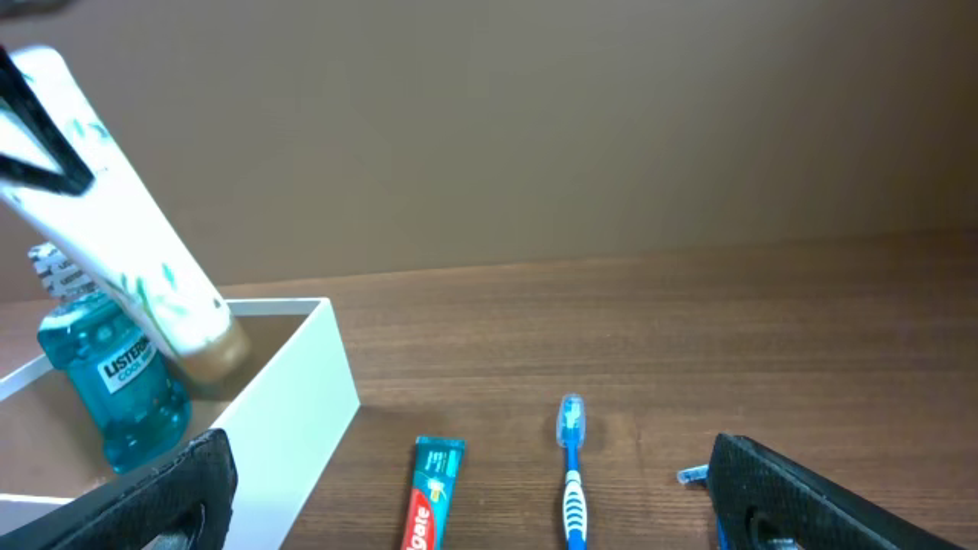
Is the blue mouthwash bottle at (97,346) closest to the left or right edge of the photo?
=> Left.
Which way would a fan aimed from the toothpaste tube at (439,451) at the blue mouthwash bottle at (97,346) push the air, right or left as seen by the camera?
=> Left.
With y growing downward, would a filter keeping objects whose y is greater than the y of the blue mouthwash bottle at (97,346) keep the toothpaste tube?
=> Yes.
